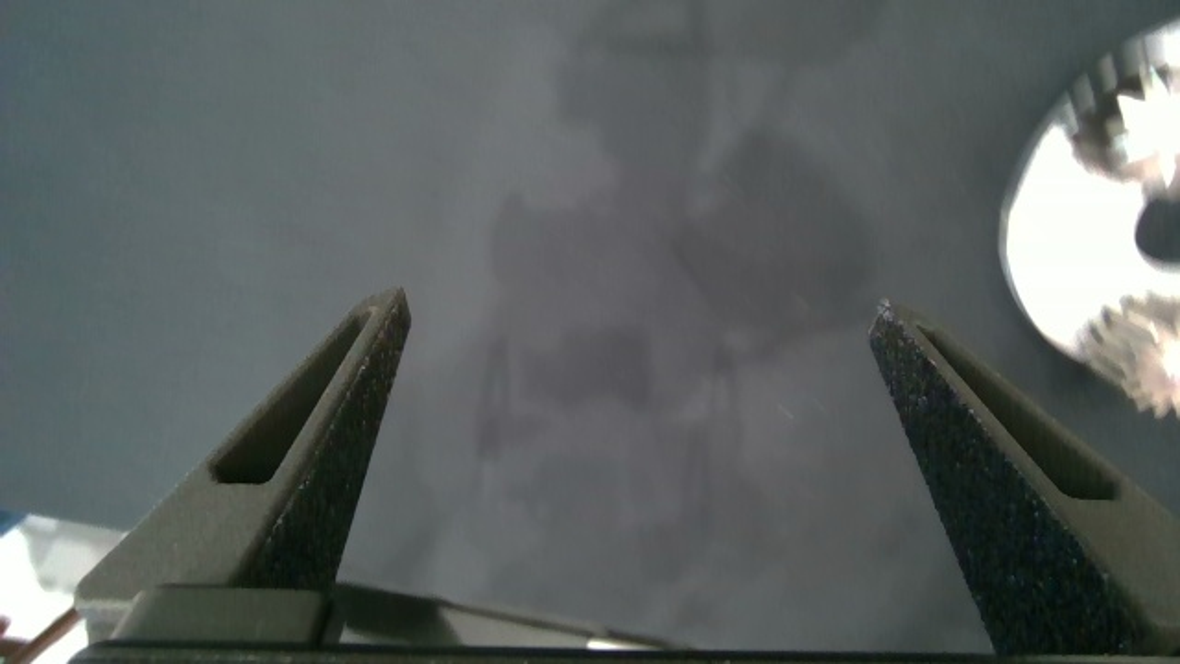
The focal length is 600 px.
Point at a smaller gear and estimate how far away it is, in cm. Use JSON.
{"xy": [1132, 334], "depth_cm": 24.8}
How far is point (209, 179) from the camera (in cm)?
26.9
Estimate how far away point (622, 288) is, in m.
0.27
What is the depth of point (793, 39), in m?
0.23
